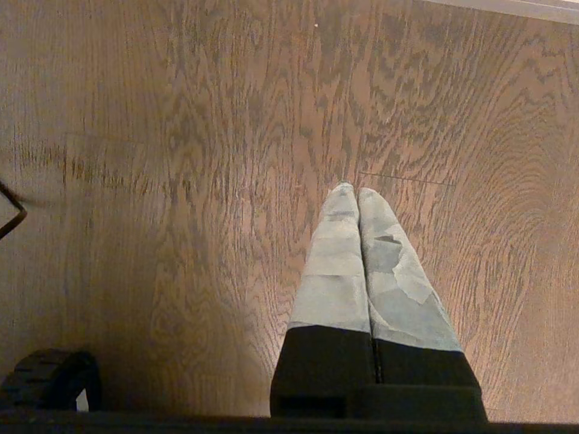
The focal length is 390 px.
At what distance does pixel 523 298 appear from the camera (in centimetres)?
52.3

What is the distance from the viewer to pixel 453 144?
1.606 feet

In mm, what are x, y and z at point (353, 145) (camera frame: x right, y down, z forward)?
(84, -92, 497)

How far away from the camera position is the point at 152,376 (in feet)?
1.882

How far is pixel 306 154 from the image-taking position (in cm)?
50.3

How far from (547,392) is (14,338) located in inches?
30.77

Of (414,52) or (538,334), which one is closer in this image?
(414,52)

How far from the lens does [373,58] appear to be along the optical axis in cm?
47.6

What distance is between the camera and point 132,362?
0.571m

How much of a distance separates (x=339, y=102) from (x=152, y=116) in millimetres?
239

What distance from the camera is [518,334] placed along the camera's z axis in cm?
53.3

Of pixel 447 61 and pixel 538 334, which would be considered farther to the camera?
pixel 538 334

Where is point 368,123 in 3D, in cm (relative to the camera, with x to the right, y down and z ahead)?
(10.1, -12.0, 49.1)

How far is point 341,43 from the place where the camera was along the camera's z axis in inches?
18.72

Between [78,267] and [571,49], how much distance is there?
27.87 inches

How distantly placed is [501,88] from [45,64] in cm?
57.5

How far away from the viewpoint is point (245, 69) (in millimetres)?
489

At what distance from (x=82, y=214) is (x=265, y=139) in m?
0.265

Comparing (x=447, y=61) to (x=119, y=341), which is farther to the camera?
(x=119, y=341)

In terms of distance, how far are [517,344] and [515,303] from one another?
0.064 m

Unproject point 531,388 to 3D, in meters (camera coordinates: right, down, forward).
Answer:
(0.361, 0.256, 0.546)
